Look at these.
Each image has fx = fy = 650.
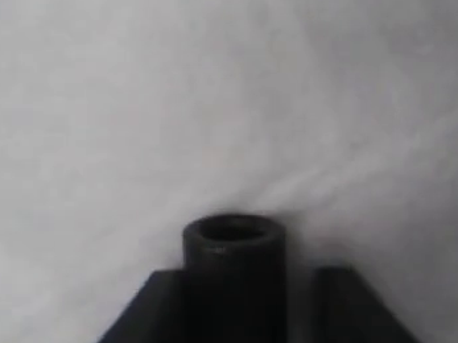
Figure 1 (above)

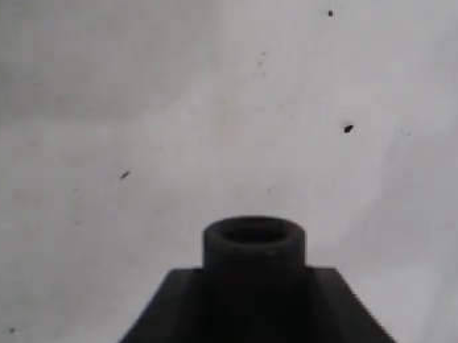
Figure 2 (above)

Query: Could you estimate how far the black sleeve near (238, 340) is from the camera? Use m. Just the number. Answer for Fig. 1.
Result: 0.110
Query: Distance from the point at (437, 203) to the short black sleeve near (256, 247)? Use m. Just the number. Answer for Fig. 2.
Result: 0.213
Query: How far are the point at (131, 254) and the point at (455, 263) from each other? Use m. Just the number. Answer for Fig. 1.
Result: 0.062
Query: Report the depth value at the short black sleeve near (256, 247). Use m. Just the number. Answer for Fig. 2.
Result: 0.108
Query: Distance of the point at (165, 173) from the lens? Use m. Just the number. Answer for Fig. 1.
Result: 0.125
